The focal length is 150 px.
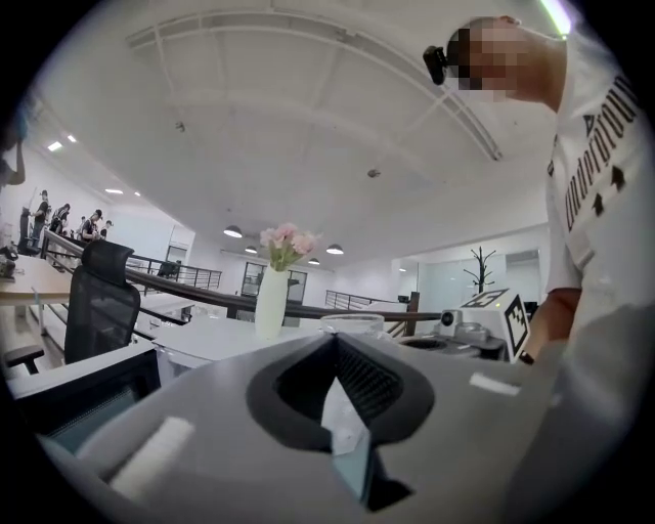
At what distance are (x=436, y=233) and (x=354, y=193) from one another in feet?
6.98

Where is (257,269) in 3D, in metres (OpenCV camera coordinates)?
(-3.451, 0.491, 6.963)

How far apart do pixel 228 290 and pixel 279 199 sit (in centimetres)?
516.7

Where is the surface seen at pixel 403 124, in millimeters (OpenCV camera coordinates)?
(1131, -2067, 1767)

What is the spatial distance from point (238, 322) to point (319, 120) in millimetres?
2857

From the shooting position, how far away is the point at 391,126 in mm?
1855

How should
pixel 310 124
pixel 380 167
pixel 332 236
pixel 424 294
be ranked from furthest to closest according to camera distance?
pixel 332 236 → pixel 424 294 → pixel 380 167 → pixel 310 124

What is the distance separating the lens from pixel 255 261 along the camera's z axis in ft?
22.84

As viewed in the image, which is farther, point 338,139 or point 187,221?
point 187,221

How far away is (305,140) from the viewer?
93.40 inches

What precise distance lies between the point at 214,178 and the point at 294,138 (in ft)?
8.70

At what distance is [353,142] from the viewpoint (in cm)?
230.4

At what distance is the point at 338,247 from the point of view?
184.79 inches

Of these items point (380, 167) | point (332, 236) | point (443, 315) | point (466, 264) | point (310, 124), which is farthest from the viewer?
point (332, 236)

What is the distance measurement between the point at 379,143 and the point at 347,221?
2.89 m

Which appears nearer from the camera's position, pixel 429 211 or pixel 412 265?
pixel 429 211

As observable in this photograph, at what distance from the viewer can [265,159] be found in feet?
9.25

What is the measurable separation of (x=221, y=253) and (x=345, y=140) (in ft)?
23.29

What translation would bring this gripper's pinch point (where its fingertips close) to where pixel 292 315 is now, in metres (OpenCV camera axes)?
(-0.231, 0.282, 0.763)

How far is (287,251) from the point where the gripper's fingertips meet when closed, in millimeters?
274

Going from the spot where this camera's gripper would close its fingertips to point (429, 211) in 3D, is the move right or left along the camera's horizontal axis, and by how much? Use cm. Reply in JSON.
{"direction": "right", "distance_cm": 214.6}

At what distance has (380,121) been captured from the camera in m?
1.82

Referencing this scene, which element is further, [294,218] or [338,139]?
[294,218]

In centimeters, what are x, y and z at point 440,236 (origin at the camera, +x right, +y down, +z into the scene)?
(218.3, -44.4, 264.1)

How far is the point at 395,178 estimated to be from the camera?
2946 mm

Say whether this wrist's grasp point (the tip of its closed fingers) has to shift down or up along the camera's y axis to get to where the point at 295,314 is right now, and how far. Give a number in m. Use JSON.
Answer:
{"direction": "down", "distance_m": 0.277}

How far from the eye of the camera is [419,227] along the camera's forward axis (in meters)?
3.16
